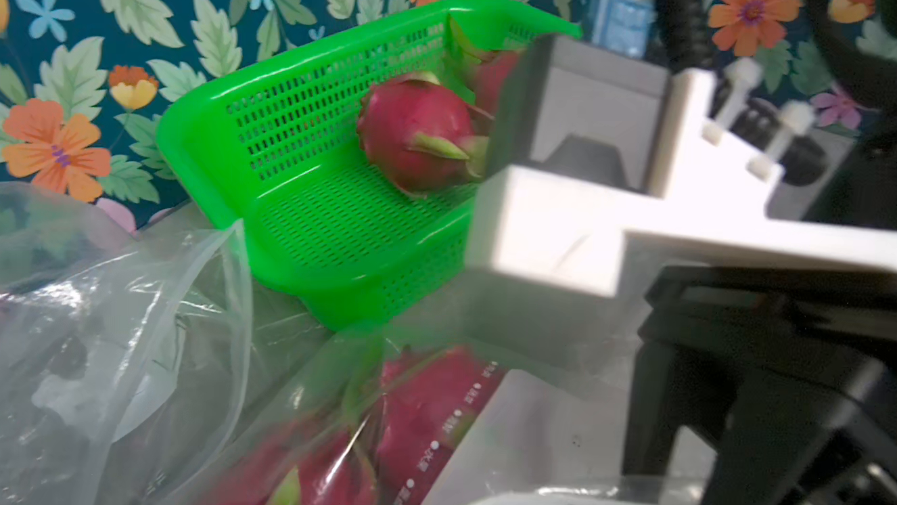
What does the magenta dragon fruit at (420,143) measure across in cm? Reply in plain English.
That'd be about 10.0 cm.

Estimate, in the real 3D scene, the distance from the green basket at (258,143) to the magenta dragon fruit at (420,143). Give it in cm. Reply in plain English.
Roughly 16.2 cm.

